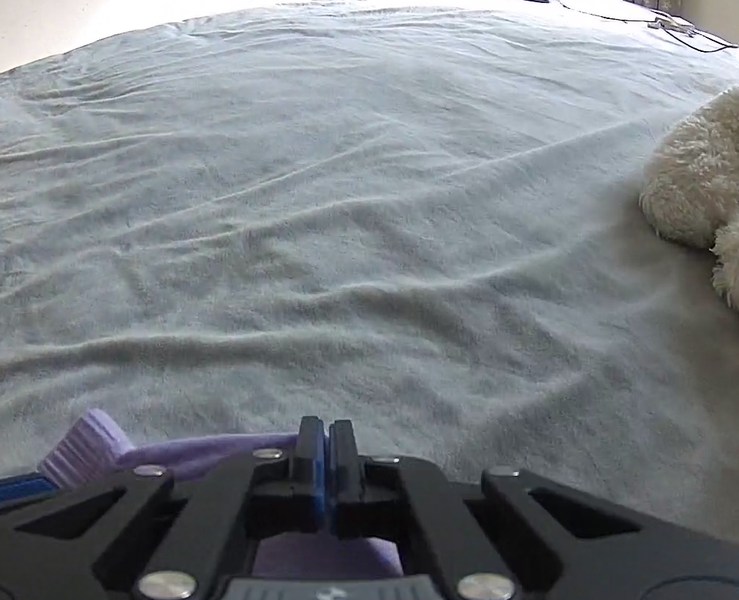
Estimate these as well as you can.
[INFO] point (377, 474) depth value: 10.5 cm
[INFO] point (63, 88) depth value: 52.6 cm
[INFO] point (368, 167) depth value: 34.3 cm
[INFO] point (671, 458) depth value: 17.6 cm
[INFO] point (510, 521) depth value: 7.7 cm
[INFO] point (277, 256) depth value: 26.4 cm
